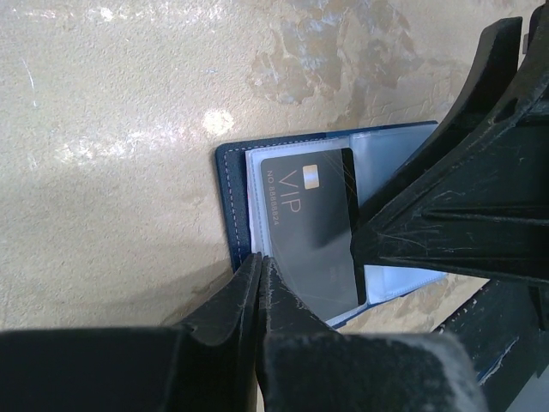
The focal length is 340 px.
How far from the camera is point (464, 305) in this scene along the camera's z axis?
256 mm

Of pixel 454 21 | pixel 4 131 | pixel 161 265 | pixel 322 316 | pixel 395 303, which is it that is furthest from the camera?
pixel 454 21

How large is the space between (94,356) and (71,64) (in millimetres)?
117

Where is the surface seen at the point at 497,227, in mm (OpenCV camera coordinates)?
(84, 7, 128)

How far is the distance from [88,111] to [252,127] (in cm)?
6.5

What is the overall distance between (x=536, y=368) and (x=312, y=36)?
1.186ft

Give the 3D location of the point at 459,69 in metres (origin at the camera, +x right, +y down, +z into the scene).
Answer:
(0.131, -0.101, 0.241)

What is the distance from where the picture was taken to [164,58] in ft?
0.425

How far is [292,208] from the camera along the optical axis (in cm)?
15.6

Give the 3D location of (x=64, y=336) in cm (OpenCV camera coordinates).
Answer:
(-2.1, 1.3, 3.3)

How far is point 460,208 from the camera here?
130 millimetres

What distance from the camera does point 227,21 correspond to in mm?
143

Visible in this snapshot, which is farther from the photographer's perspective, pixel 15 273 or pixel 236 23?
pixel 236 23

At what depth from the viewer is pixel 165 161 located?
13.1cm

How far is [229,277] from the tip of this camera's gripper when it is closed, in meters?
0.015

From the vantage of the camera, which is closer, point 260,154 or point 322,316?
point 260,154

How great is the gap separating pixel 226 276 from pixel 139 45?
99 mm

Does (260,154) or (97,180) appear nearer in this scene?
(97,180)

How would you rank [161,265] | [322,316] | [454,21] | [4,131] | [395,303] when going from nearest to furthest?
[4,131] < [161,265] < [322,316] < [395,303] < [454,21]

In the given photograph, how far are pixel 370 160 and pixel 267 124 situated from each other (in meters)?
0.062

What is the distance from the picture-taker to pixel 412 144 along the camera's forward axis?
200 mm

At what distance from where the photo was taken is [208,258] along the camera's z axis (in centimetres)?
14.2

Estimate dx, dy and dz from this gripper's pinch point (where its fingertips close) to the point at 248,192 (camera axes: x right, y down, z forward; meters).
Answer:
(-0.006, -0.031, -0.003)

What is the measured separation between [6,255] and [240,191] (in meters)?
0.083

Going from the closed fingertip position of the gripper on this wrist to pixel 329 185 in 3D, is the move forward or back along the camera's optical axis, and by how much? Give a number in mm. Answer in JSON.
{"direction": "forward", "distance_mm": 18}

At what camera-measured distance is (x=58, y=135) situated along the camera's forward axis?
0.112m

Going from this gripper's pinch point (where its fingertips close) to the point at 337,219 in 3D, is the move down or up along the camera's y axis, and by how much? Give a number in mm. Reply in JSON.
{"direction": "up", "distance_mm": 19}
